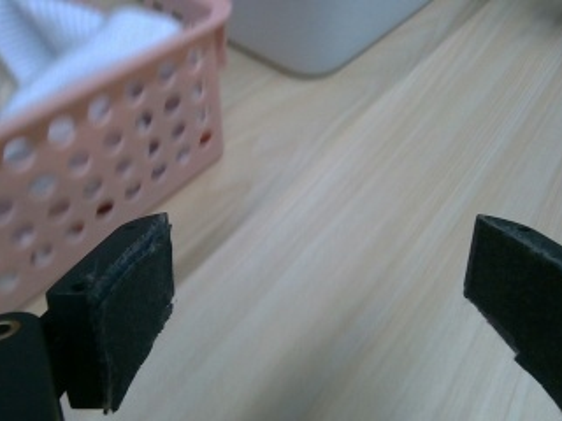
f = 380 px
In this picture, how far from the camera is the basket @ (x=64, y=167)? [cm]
Around 13.8 centimeters.
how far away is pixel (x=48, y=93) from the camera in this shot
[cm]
Around 14.5 centimeters.
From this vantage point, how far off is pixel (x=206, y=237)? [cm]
Around 18.8 centimeters.
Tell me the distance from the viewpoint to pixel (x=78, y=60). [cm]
Around 15.2 centimeters.
